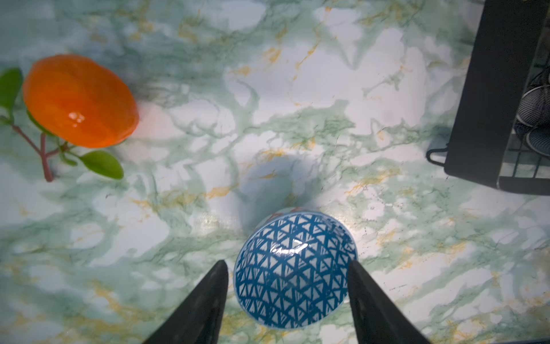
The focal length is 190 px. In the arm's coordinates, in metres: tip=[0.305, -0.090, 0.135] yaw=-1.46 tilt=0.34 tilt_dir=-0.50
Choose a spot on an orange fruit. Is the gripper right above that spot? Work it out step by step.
Orange fruit: at (81, 102)
Going straight down, the gripper lands at: (261, 187)
Offset right in the image ≈ -0.122 m
Offset up in the image ≈ 0.081 m
Image right, in the arm's axes = (cos(yaw), sin(yaw)) = (cos(-1.46), sin(-1.46)) = (0.111, -0.994)
Image up, in the arm's axes = (-sin(yaw), cos(yaw)) = (0.994, 0.111)
Move = offset right × image right + offset up × image up = -0.122 × (0.111, -0.994) + 0.081 × (0.994, 0.111) = (0.067, 0.130) m
Target = tip + move = (0.305, -0.090) + (0.067, 0.130) = (0.372, 0.040) m
Distance to move = √(0.067² + 0.130²) = 0.146 m
Lined up (within 0.02 m)? 0.146 ≥ 0.02, so no
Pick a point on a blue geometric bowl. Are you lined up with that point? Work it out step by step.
Blue geometric bowl: at (295, 258)
Going straight down, the gripper lands at: (261, 187)
Offset right in the image ≈ 0.037 m
Offset up in the image ≈ -0.083 m
Image right, in the arm's axes = (cos(yaw), sin(yaw)) = (cos(-1.46), sin(-1.46)) = (0.111, -0.994)
Image up, in the arm's axes = (-sin(yaw), cos(yaw)) = (0.994, 0.111)
Move = offset right × image right + offset up × image up = 0.037 × (0.111, -0.994) + (-0.083) × (0.994, 0.111) = (-0.078, -0.046) m
Target = tip + move = (0.305, -0.090) + (-0.078, -0.046) = (0.227, -0.136) m
Distance to move = √((-0.078)² + (-0.046)²) = 0.091 m
Lined up (within 0.02 m)? 0.091 ≥ 0.02, so no
